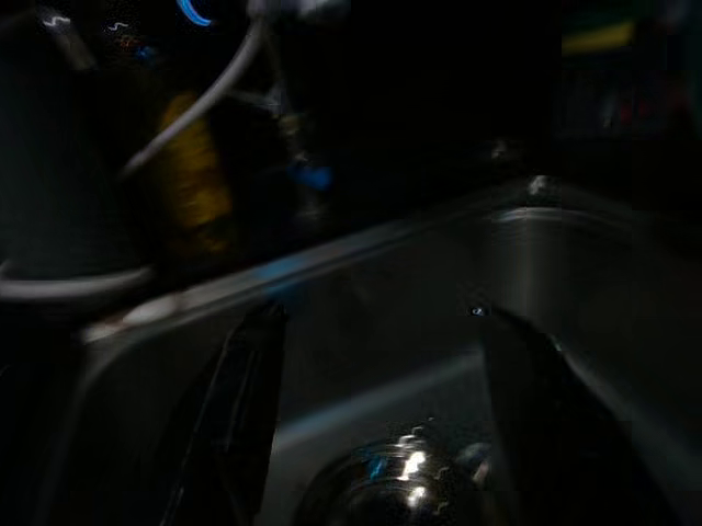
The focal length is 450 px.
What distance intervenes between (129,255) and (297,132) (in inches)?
7.68

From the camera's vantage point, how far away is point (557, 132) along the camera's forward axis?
54.9cm

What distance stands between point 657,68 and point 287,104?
1.291ft

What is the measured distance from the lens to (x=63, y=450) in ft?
1.004

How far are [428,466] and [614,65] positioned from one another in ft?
1.531

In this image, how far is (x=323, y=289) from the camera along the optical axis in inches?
17.64

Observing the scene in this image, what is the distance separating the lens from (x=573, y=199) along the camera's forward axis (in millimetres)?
447

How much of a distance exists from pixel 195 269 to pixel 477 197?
30.2cm

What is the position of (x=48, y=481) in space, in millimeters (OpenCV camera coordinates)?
(-194, 139, 281)

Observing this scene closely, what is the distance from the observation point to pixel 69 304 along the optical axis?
0.382m

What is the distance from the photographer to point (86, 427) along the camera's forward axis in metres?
0.337

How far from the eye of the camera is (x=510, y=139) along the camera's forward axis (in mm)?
547

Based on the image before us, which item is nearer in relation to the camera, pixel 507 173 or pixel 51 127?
pixel 51 127

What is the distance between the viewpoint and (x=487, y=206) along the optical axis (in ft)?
1.559

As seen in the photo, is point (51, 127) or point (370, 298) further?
point (370, 298)

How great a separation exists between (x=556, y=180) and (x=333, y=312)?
0.896 feet

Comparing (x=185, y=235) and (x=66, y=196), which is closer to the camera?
(x=66, y=196)

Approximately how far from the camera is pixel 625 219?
1.286 feet

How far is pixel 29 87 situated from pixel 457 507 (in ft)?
1.559

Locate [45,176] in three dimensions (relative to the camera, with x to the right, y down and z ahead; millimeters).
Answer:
(-246, -67, 352)

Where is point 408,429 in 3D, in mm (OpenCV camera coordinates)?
(56, 179, 477)
